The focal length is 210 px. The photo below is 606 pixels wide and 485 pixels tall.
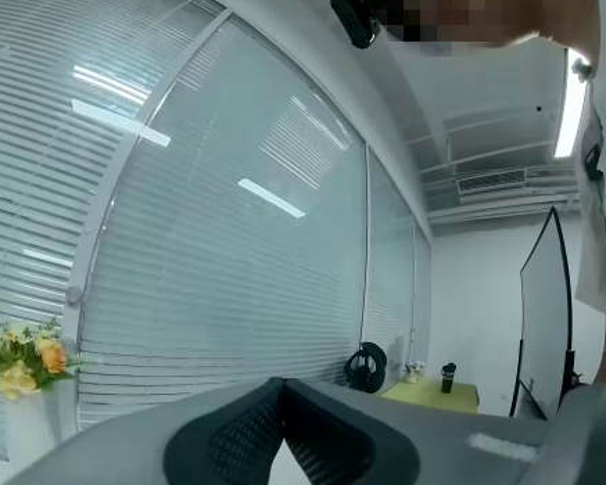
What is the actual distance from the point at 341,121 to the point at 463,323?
284.0 centimetres

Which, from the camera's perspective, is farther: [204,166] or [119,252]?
[204,166]

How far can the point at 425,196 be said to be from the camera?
304.4 cm

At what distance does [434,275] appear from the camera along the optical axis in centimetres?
283.9

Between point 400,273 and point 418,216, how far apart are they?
110.3 centimetres

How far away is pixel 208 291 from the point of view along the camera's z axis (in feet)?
1.535

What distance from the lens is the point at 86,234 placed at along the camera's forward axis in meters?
0.281

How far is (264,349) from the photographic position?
0.553 meters

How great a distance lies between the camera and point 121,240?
33.9cm

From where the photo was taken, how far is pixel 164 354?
0.351 m

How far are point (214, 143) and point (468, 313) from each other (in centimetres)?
331.4

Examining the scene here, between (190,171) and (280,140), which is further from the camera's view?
(280,140)

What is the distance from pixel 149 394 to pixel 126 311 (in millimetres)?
192

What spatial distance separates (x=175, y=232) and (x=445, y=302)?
10.721ft

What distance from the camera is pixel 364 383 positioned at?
0.647 meters

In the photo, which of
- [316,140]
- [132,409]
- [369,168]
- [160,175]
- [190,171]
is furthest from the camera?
[369,168]

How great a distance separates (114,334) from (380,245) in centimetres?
136.4

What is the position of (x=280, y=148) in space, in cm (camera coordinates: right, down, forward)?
(-7.7, -35.3, 77.1)

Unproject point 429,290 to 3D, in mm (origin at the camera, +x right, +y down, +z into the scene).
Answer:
(1693, 581, 2564)

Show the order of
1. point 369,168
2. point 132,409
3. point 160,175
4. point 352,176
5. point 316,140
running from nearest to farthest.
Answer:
point 132,409 → point 160,175 → point 316,140 → point 352,176 → point 369,168

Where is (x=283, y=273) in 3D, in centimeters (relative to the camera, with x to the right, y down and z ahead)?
(-6.2, 10.0, 66.7)

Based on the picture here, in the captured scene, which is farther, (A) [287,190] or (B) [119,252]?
(A) [287,190]

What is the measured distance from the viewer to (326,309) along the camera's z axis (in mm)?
810
